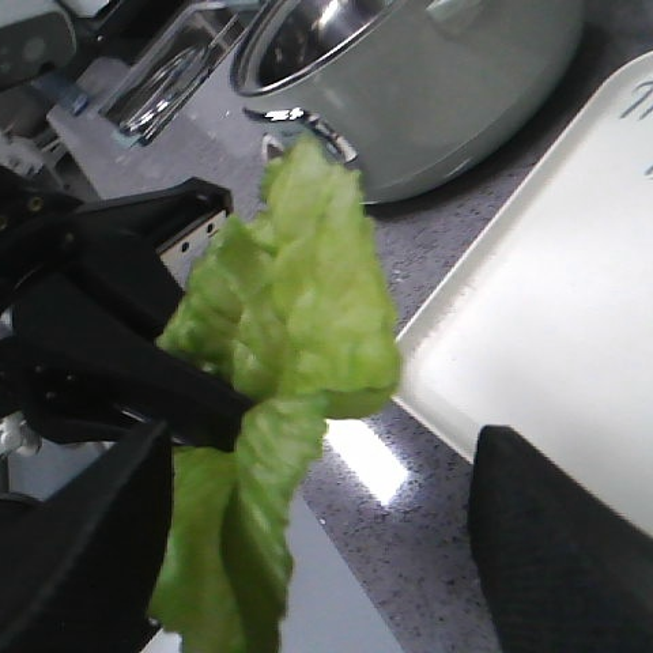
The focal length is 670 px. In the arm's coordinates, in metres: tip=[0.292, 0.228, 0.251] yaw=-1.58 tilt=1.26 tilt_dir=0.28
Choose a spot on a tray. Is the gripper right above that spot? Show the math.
Tray: at (593, 327)
Going straight down, the gripper lands at: (324, 476)
Error right in the picture ≈ 0.014 m
Error up in the picture ≈ 0.163 m
Picture right, in the arm's axes = (cos(yaw), sin(yaw)) = (cos(-1.58), sin(-1.58)) = (-0.009, -1.000)
Picture up, in the arm's axes = (-sin(yaw), cos(yaw)) = (1.000, -0.009)
Move = error right × picture right + error up × picture up = 0.014 × (-0.009, -1.000) + 0.163 × (1.000, -0.009) = (0.163, -0.015) m
Goal = tip + move = (0.292, 0.228) + (0.163, -0.015) = (0.455, 0.213) m
Length of the move = √(0.163² + (-0.015)²) = 0.164 m
Lined up (within 0.02 m)? 0.164 ≥ 0.02, so no
